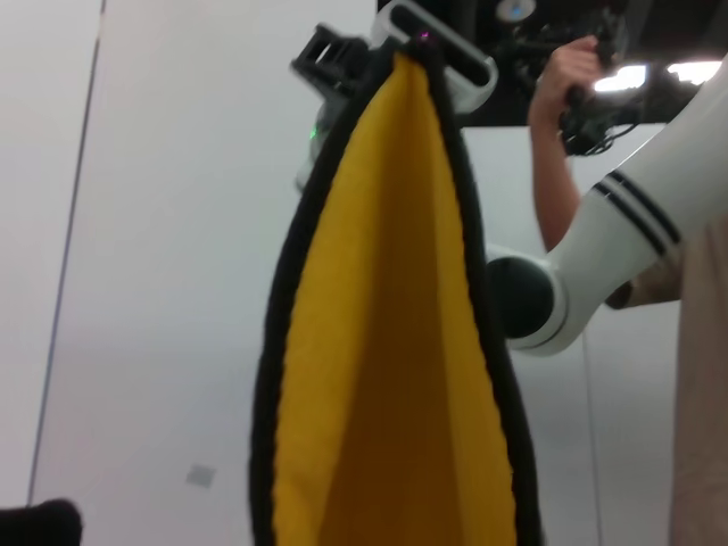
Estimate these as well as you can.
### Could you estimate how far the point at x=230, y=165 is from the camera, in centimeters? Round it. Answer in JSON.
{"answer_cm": 90}

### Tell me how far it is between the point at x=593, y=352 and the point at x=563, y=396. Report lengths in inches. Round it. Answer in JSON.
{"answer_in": 4}

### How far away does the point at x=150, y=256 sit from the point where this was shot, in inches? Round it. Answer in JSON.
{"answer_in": 34}

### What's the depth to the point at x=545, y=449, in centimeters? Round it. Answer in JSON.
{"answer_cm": 133}

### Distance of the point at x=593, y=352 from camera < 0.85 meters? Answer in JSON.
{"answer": false}

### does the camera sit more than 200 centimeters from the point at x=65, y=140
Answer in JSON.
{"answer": false}

